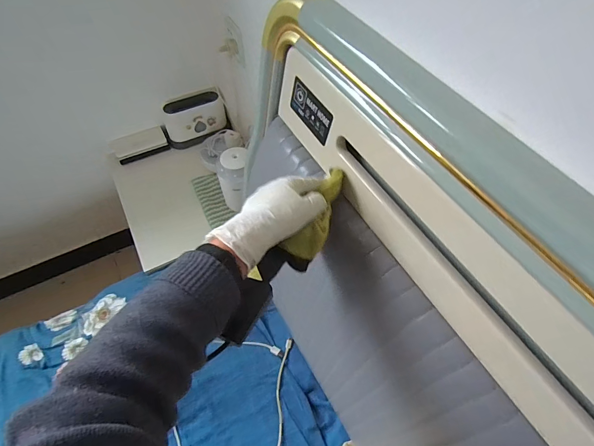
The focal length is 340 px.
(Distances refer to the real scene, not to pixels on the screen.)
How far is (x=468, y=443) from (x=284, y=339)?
1.601 ft

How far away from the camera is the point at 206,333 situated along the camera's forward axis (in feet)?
0.970

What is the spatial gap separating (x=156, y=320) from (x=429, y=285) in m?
0.283

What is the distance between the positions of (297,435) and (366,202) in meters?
0.536

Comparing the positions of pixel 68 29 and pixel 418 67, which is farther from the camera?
pixel 68 29

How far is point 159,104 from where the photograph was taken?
1043 mm

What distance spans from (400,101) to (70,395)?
0.357m

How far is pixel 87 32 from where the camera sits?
35.35 inches

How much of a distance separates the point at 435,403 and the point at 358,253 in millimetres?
189

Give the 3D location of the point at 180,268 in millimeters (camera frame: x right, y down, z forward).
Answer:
(-102, 40, 299)

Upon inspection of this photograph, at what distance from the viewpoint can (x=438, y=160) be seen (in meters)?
0.323

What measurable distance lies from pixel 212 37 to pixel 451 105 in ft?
3.071

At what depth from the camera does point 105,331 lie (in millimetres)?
251

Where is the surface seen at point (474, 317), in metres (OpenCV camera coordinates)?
(0.177, 0.094, 0.339)

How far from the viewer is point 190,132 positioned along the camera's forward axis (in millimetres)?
1084

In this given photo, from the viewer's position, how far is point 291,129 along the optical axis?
536mm

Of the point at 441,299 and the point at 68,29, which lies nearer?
the point at 441,299

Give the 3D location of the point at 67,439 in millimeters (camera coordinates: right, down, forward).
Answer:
(-125, 118, 186)

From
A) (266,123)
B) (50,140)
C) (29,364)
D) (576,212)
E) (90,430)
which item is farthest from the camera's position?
(50,140)

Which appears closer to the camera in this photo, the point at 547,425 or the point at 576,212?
the point at 576,212

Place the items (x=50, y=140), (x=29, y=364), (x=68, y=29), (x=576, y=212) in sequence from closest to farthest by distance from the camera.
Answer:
(x=576, y=212)
(x=29, y=364)
(x=68, y=29)
(x=50, y=140)

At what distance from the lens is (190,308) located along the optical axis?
0.281 m

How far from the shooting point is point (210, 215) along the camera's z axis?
96.4cm
